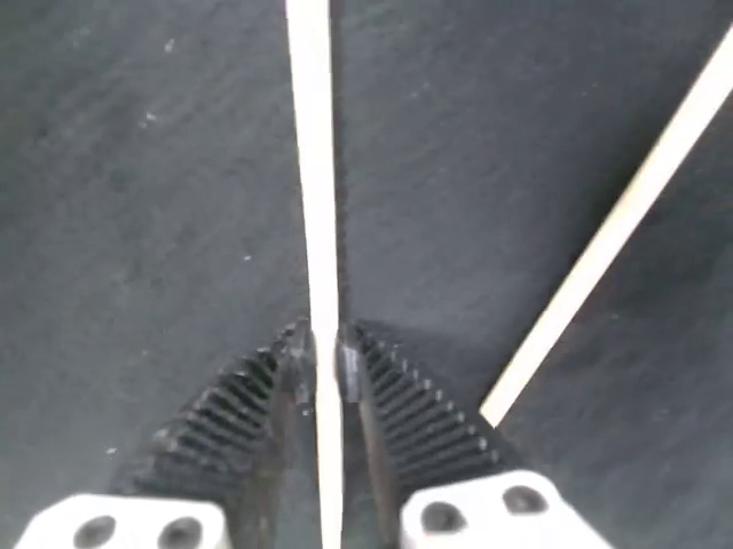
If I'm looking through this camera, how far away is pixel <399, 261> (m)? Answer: 0.117 metres
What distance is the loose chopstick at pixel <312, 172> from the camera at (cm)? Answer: 10.8 centimetres
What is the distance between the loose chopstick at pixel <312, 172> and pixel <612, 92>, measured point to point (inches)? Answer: 2.5 inches
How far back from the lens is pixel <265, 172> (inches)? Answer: 4.2 inches
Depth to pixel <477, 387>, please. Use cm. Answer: 13.2 centimetres
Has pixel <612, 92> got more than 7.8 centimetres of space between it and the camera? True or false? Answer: True
